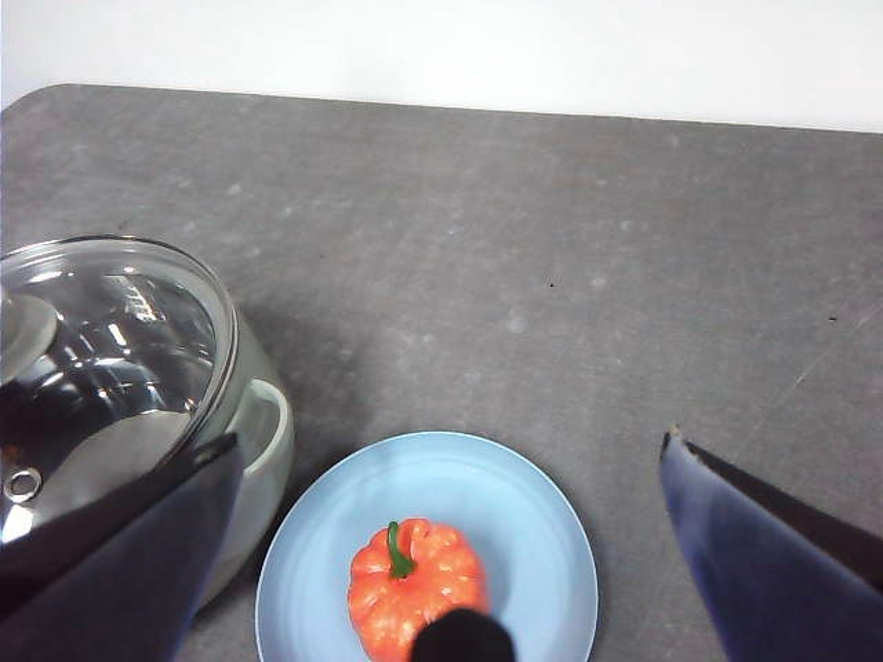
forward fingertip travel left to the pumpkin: 146 mm
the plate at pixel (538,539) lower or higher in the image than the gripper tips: lower
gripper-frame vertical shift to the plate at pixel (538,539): 198 mm down
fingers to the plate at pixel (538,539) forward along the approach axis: 208 mm
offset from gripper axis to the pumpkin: 19 mm to the left, 177 mm down
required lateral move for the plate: right
